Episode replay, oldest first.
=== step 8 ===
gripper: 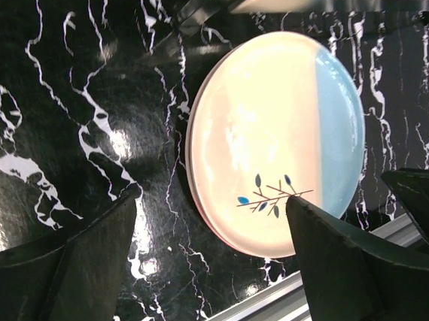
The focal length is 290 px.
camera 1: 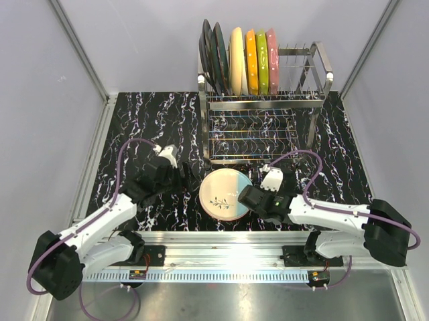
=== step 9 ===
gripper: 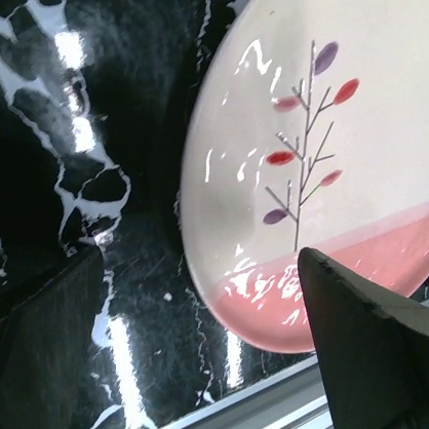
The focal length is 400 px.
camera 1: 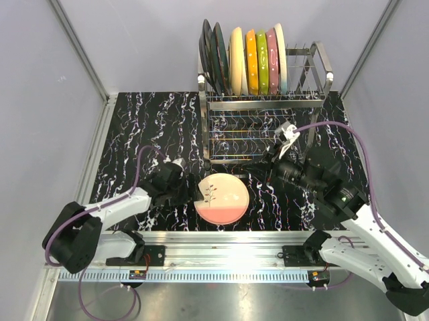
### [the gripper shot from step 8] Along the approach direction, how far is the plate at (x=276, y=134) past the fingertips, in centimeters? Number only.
11.9

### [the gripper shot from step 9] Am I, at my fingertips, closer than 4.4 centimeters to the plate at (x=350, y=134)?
No.

